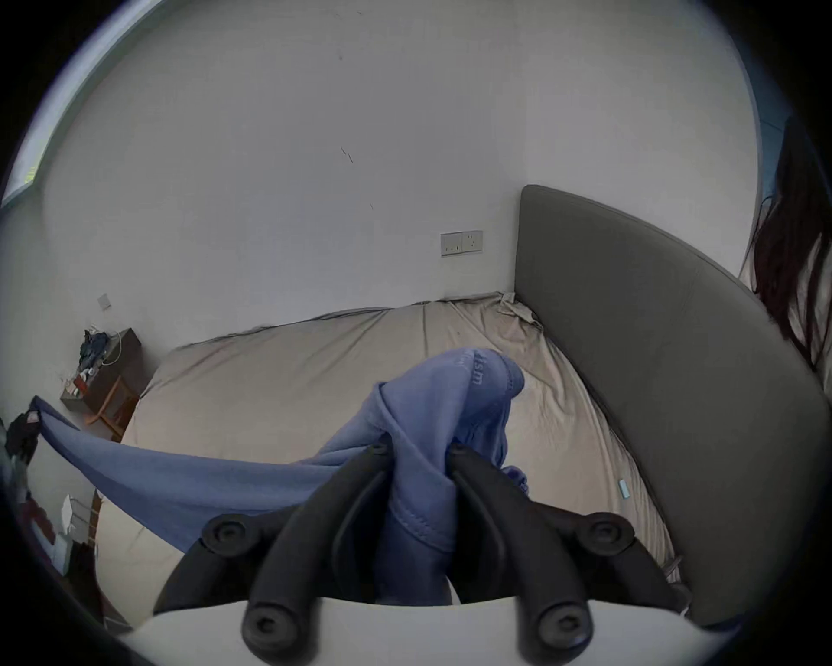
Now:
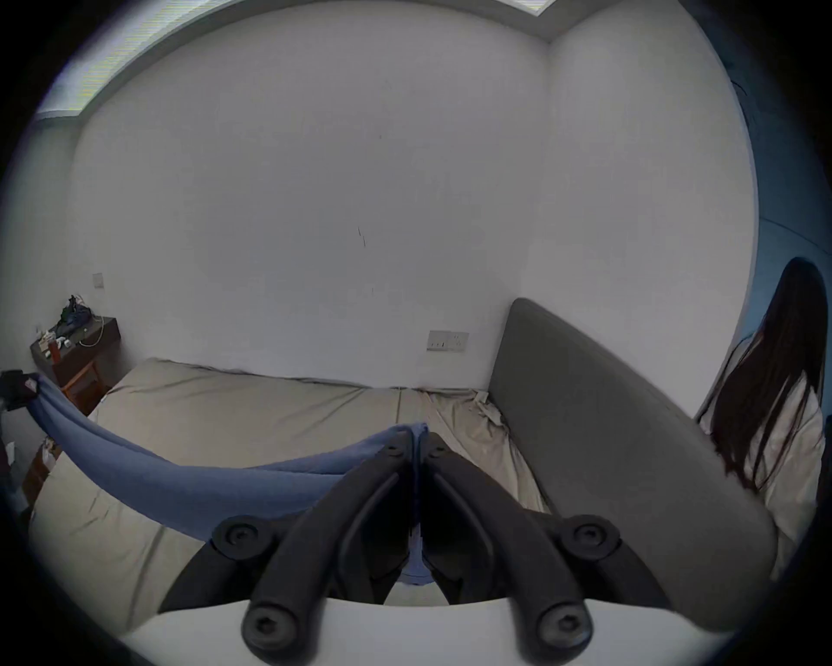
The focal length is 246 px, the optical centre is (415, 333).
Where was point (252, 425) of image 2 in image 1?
[280, 373]
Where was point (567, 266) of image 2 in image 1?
[569, 141]
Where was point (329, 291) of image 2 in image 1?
[327, 218]
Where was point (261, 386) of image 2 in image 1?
[283, 335]
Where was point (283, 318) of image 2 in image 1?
[288, 260]
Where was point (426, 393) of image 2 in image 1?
[450, 302]
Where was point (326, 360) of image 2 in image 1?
[341, 291]
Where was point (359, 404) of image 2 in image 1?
[383, 326]
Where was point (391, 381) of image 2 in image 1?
[412, 297]
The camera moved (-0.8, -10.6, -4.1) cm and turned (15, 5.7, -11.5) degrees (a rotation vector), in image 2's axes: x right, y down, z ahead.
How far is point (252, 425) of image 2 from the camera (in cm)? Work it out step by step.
Same point in image 1: (280, 373)
Lens distortion: too large to triangulate
Depth by eye: about 75.0 cm
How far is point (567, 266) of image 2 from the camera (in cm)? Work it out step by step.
Same point in image 1: (569, 141)
Lens distortion: too large to triangulate
Depth by eye: about 73.3 cm
